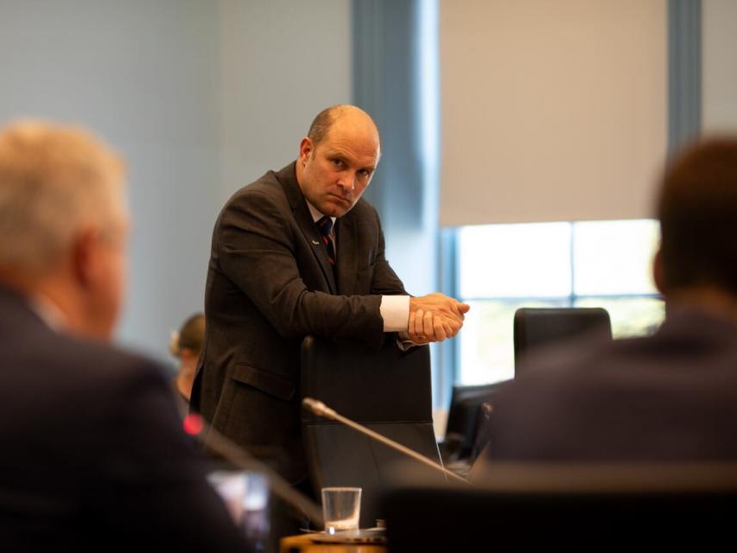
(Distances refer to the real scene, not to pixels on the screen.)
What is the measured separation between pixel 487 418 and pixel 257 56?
8428mm

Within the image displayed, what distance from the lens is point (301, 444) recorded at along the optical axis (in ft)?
19.1

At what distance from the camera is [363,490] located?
5.63 m

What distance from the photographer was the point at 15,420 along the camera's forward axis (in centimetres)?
221

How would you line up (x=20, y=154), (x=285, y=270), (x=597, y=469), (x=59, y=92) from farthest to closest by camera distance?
(x=59, y=92)
(x=285, y=270)
(x=20, y=154)
(x=597, y=469)

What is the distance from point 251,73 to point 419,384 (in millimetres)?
7533

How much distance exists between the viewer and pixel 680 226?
230 centimetres

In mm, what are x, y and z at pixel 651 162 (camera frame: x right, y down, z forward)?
(1490, -599, 12347)

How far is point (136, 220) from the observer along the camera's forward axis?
12.1m

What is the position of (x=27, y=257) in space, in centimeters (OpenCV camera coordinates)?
(-36, -2, 247)

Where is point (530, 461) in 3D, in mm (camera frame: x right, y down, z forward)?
(153, 175, 2208)

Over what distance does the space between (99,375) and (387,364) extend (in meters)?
3.88

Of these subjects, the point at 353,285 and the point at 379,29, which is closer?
the point at 353,285

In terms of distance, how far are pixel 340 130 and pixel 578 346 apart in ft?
13.6

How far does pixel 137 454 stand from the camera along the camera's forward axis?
2241mm

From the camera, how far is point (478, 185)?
1299cm

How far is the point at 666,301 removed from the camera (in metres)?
2.49

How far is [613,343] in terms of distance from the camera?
2.28 metres

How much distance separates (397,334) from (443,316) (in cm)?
19

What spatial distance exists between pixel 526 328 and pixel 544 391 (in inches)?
190

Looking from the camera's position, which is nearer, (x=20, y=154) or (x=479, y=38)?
(x=20, y=154)

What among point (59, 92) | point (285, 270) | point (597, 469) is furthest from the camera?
point (59, 92)

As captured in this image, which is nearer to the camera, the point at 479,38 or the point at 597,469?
the point at 597,469
